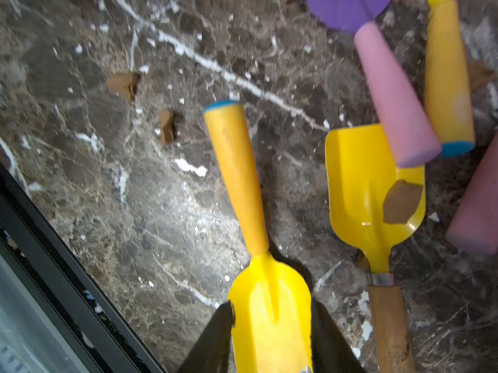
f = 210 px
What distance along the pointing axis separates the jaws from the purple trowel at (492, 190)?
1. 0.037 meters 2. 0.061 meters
2. 0.061 meters
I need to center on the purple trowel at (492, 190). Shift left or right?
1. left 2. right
2. right
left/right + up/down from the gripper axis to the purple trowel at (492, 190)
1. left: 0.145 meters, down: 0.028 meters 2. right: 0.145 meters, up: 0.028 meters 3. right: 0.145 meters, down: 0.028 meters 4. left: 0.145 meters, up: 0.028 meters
2. right: 0.145 meters, up: 0.028 meters
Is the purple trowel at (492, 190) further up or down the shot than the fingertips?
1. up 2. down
1. up
